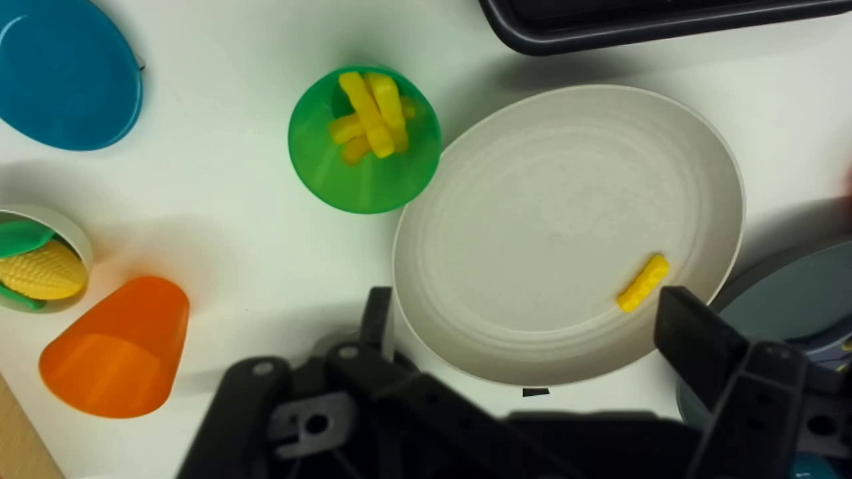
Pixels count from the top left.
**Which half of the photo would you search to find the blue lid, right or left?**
Left

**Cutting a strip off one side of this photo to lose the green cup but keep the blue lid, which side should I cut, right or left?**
Right

